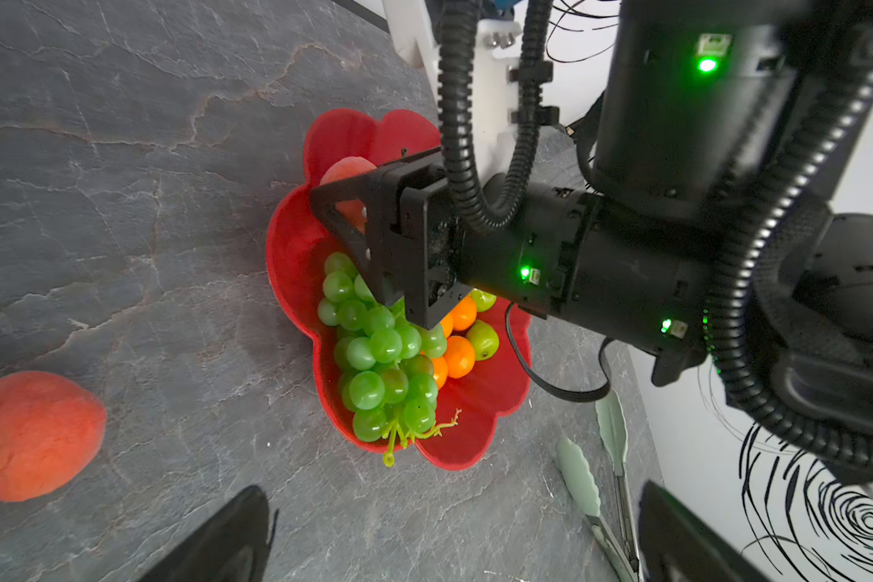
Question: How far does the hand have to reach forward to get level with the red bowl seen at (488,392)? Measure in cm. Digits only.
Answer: 19.3

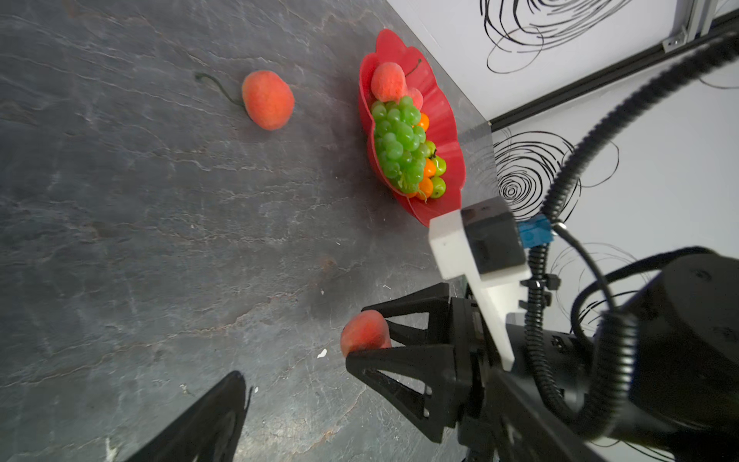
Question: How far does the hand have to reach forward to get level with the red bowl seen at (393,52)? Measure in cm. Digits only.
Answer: 35.7

